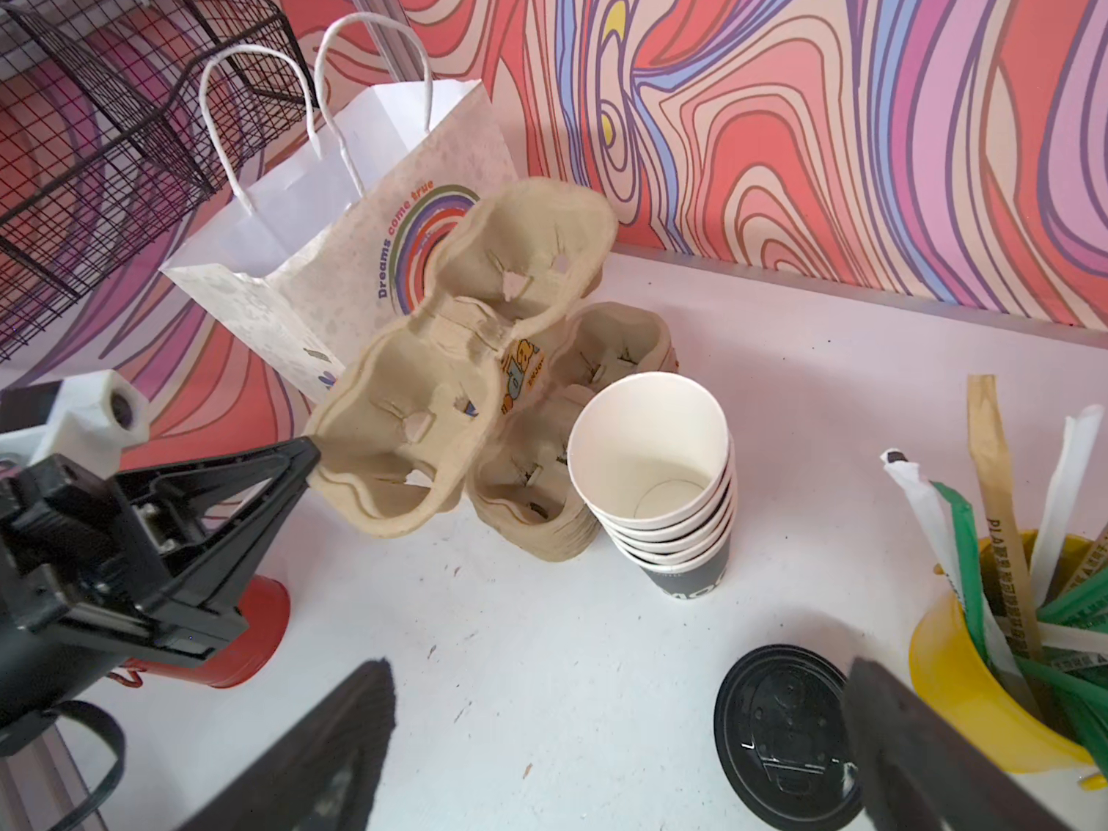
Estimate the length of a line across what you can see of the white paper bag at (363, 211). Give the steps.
Real span ≈ 24.5 cm
Edge pixels: (236, 337), (485, 92)
Apparent span = √((485 - 236)² + (337 - 92)²) = 349 px
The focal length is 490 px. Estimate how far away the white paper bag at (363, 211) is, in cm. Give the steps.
Depth = focal length × real span / apparent span = 490 × 24.5 / 349 = 34.4 cm
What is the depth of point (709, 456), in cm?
30.5
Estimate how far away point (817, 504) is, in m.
0.41
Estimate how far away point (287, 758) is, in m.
0.07
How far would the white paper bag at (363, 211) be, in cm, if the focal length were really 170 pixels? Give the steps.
Depth = focal length × real span / apparent span = 170 × 24.5 / 349 = 11.9 cm
